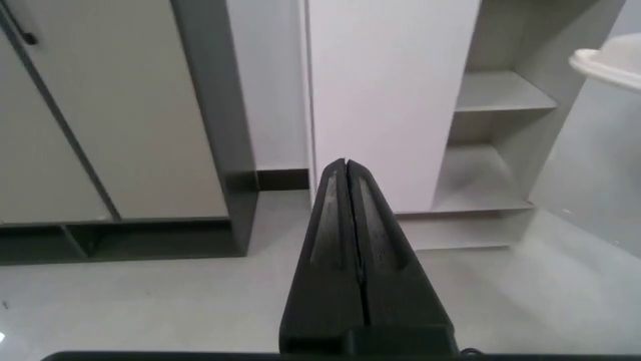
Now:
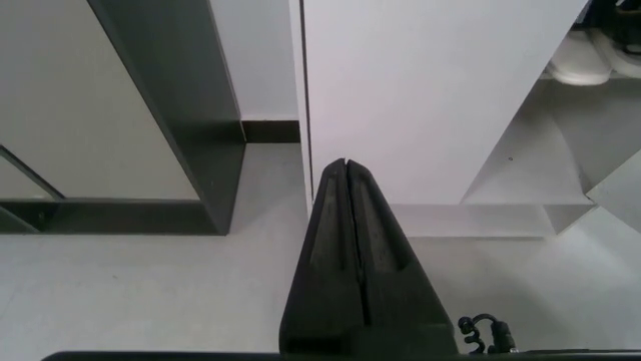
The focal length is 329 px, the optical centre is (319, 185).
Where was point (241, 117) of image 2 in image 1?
[256, 168]
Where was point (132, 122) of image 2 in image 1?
[190, 146]
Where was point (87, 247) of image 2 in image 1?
[125, 270]
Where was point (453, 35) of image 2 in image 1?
[397, 76]
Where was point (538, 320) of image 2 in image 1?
[512, 310]
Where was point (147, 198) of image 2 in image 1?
[186, 217]
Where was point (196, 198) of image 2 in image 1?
[226, 214]
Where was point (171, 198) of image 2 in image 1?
[205, 216]
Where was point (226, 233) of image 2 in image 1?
[245, 255]
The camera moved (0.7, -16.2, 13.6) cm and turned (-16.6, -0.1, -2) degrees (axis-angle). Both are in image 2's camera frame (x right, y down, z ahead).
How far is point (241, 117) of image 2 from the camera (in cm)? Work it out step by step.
Same point in image 1: (256, 168)
Lens distortion: small
With the camera's turn undone = (256, 168) rotated by (16.6, 0.1, 2) degrees = (255, 66)
Parallax in y = 66 - 117 = -51 px
Pixels from centre = 66 - 185 = -119 px
Depth = (focal length · move down - pixels from centre · move ahead) / parallax = (329 · (-16.2) - (-119) · 13.6) / (-51) = (-5329.8 - (-1618.4)) / (-51) = -3711.4 / (-51) = 72.8 cm
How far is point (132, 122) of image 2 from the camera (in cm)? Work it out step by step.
Same point in image 1: (190, 146)
Lens distortion: small
With the camera's turn undone = (190, 146) rotated by (16.6, 0.1, 2) degrees = (183, 38)
Parallax in y = 38 - 122 = -84 px
Pixels from centre = 38 - 185 = -147 px
Depth = (focal length · move down - pixels from centre · move ahead) / parallax = (329 · (-16.2) - (-147) · 13.6) / (-84) = (-5329.8 - (-1999.2)) / (-84) = -3330.6 / (-84) = 39.6 cm
